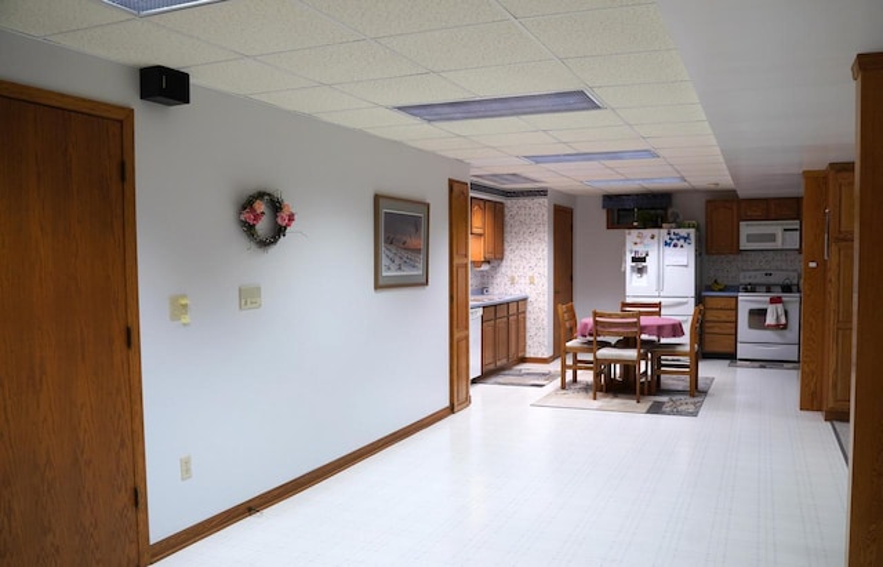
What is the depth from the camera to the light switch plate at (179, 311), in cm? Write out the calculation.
Edges: (181, 294), (182, 325)
Physical span across the view ≈ 14.9 cm
Span in the image = √((182 - 181)² + (325 - 294)²) = 31 px
Focal length ≈ 720 px
Depth = focal length × physical span / span in the image = 720 × 14.9 / 31 = 346.1 cm
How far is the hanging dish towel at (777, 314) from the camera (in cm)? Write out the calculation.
Edges: (776, 295), (776, 328)
Physical span across the view ≈ 41.4 cm
Span in the image = 328 - 295 = 33 px
Depth = focal length × physical span / span in the image = 720 × 41.4 / 33 = 903.3 cm
